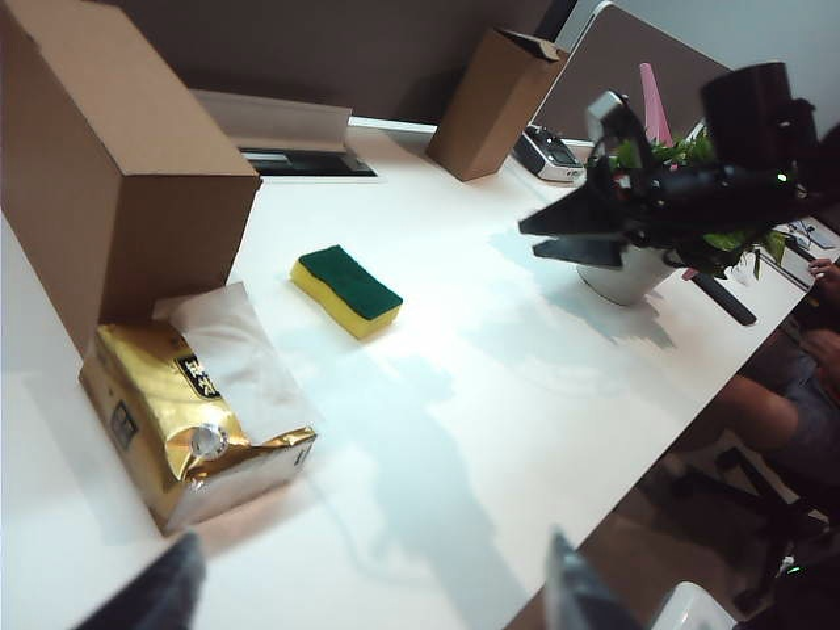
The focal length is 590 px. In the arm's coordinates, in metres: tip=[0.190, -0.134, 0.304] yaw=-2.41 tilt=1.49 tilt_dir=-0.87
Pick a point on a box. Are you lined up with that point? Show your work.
Box: pixel (129, 190)
Where the gripper would land if lowered vertically: below the image
Offset right in the image ≈ -0.137 m
Offset up in the image ≈ 0.268 m
Image right, in the arm's axes = (cos(yaw), sin(yaw)) = (cos(-2.41), sin(-2.41)) = (-0.744, -0.668)
Image up, in the arm's axes = (-sin(yaw), cos(yaw)) = (0.668, -0.744)
Move = offset right · image right + offset up · image up = -0.137 · (-0.744, -0.668) + 0.268 · (0.668, -0.744) = (0.281, -0.108) m
Goal = tip + move = (0.190, -0.134) + (0.281, -0.108) = (0.471, -0.242) m
Distance to move = √(0.281² + (-0.108)²) = 0.301 m
Lined up (within 0.02 m)? 0.301 ≥ 0.02, so no
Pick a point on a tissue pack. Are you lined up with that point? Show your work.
Tissue pack: pixel (190, 460)
Where the gripper would land if lowered vertically: below the image
Offset right in the image ≈ -0.053 m
Offset up in the image ≈ 0.188 m
Image right, in the arm's axes = (cos(yaw), sin(yaw)) = (cos(-2.41), sin(-2.41)) = (-0.744, -0.668)
Image up, in the arm's axes = (-sin(yaw), cos(yaw)) = (0.668, -0.744)
Move = offset right · image right + offset up · image up = -0.053 · (-0.744, -0.668) + 0.188 · (0.668, -0.744) = (0.165, -0.104) m
Goal = tip + move = (0.190, -0.134) + (0.165, -0.104) = (0.355, -0.238) m
Distance to move = √(0.165² + (-0.104)²) = 0.195 m
Lined up (within 0.02 m)? 0.195 ≥ 0.02, so no
